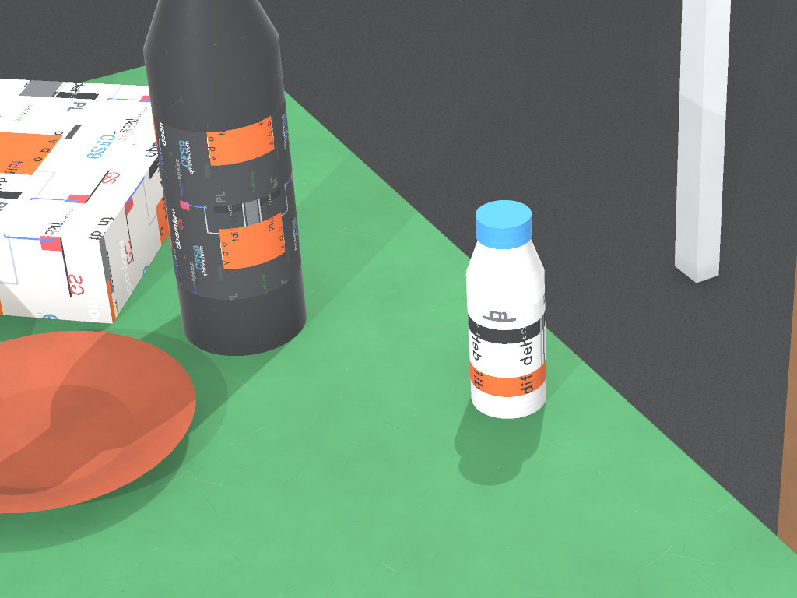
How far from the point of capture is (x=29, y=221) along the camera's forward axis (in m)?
1.126

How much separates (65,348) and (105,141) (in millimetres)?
179

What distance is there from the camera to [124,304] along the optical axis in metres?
1.152

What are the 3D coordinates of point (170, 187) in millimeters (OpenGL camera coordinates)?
(-131, 64, -1053)

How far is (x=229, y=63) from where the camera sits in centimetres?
99.8

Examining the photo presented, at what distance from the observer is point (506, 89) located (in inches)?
132.87

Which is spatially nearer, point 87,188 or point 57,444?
point 57,444

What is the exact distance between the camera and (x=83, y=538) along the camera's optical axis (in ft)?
3.159

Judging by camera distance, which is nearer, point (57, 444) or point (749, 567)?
point (749, 567)

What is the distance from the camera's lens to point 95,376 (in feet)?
3.525

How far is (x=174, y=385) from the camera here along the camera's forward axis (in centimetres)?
104.8

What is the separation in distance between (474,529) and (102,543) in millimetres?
194

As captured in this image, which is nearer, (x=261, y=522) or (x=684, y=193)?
(x=261, y=522)

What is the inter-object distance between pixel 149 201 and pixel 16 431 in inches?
8.10

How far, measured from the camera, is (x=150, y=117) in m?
1.236

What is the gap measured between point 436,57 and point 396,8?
0.247m

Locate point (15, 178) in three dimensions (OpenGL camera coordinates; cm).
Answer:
(-24.4, 7.7, -117.3)
